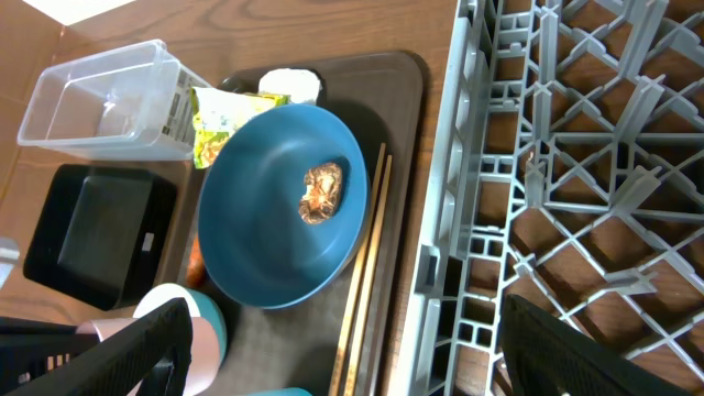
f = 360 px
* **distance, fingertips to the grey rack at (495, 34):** 31.5 cm
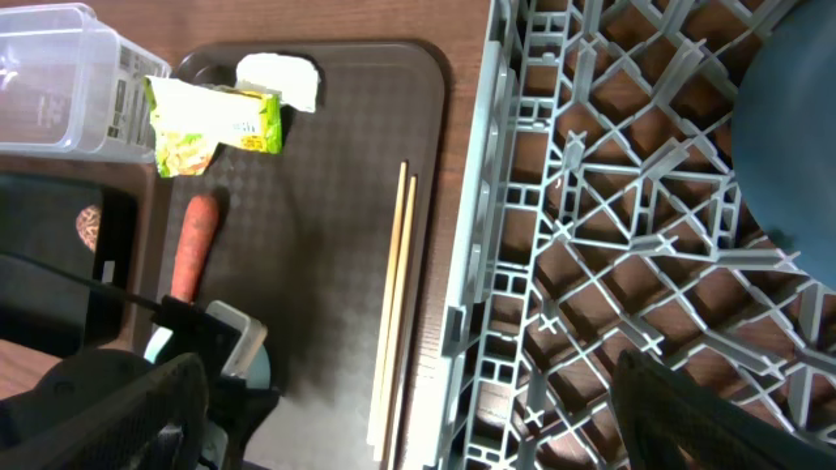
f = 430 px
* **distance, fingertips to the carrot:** 37.0 cm
